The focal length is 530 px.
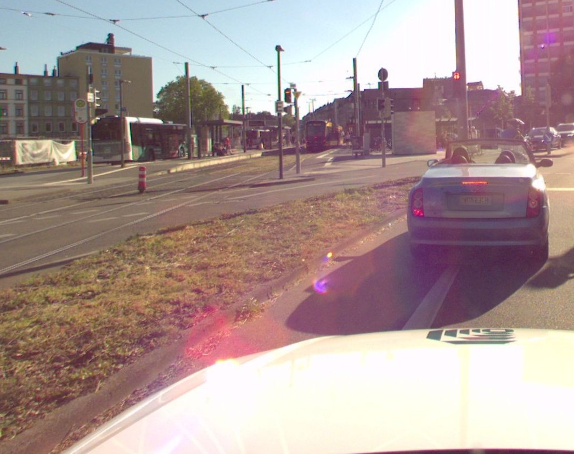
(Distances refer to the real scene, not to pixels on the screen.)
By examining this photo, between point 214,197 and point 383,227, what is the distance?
8.05 metres

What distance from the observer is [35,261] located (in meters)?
8.69

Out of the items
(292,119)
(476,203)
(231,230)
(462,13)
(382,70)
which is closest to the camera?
(476,203)

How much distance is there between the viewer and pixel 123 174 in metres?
28.7

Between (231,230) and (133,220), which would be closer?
(231,230)

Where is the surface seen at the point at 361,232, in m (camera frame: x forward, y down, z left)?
(7.72, 0.09, -1.07)

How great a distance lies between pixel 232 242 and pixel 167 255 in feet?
2.43

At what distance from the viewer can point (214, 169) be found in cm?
3176

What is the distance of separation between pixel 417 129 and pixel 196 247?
28329mm

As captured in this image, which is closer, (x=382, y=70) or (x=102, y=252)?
(x=102, y=252)

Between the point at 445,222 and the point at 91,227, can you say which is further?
the point at 91,227

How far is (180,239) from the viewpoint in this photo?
815 cm

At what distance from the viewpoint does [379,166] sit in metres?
24.8

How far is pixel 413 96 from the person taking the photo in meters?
69.2

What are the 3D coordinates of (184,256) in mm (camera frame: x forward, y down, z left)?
(7040, 283, 1060)

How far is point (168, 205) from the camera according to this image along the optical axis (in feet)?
48.2

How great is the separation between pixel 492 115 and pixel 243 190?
162ft

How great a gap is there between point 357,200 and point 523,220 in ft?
18.0

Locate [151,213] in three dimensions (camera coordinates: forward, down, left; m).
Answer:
(13.25, -0.38, 2.69)

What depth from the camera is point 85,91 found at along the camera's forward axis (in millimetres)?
23618

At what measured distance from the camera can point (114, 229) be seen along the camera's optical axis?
11.2 meters

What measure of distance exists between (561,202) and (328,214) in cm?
477

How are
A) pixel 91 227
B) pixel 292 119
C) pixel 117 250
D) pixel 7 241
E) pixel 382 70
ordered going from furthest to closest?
pixel 382 70, pixel 292 119, pixel 91 227, pixel 7 241, pixel 117 250
